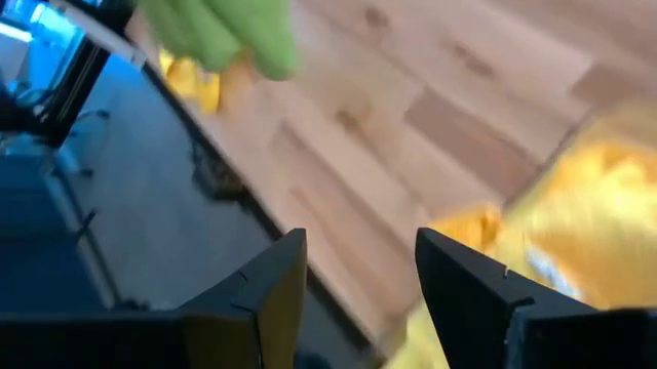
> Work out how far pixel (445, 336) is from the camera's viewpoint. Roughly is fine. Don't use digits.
Nine centimetres
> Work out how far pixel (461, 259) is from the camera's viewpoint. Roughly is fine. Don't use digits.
Eight centimetres
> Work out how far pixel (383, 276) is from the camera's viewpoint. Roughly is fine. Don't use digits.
Thirty-four centimetres
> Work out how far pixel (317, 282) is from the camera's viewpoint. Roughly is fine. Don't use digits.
Thirty-seven centimetres
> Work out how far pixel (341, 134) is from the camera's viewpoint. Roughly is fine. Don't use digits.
Thirty-seven centimetres
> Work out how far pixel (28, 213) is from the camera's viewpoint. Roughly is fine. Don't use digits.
Two hundred eighteen centimetres
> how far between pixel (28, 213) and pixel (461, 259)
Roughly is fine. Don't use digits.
Two hundred ninety-four centimetres
